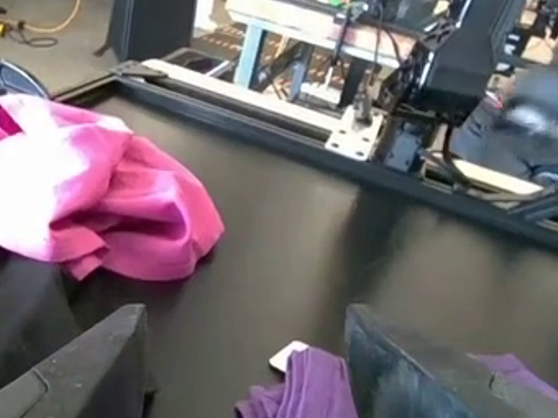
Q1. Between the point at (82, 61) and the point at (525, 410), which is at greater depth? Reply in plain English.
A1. The more distant is the point at (82, 61).

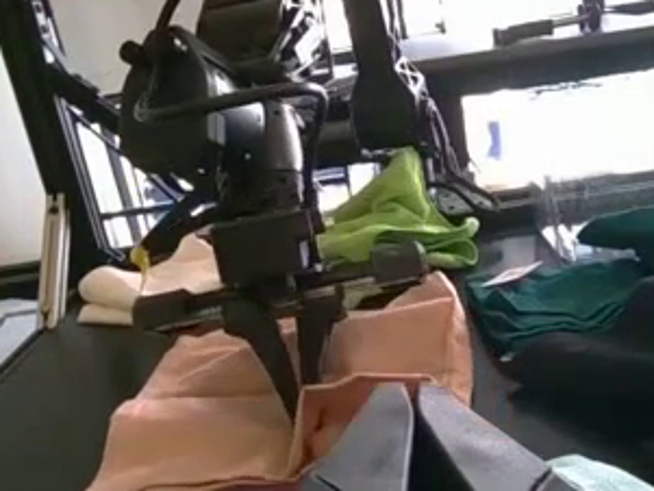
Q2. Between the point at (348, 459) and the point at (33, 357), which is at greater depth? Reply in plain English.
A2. The more distant is the point at (33, 357).

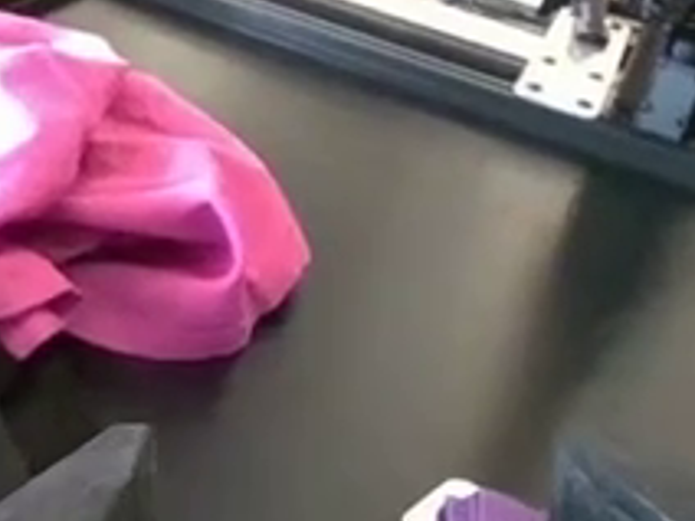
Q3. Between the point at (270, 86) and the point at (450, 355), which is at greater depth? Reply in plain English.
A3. The more distant is the point at (270, 86).

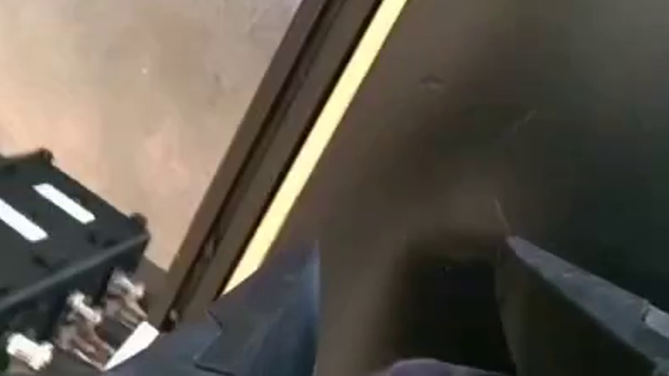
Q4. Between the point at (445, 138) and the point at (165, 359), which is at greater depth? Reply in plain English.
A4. The more distant is the point at (445, 138).

